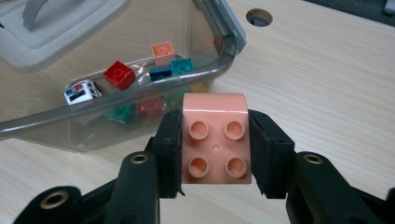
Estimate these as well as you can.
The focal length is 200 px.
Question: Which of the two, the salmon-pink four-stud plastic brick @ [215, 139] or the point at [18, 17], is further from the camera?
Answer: The point at [18, 17]

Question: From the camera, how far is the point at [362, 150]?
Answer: 26.8 centimeters

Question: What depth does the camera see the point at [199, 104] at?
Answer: 10.3 centimeters

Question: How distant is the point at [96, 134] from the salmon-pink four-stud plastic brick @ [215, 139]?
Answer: 17.0 centimeters

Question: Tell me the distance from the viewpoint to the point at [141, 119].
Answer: 22.3 centimeters

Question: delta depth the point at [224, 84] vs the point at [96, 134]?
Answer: 9.3 centimeters

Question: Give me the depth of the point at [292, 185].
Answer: 7.3 centimeters

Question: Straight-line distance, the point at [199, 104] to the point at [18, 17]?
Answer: 44.5 centimeters

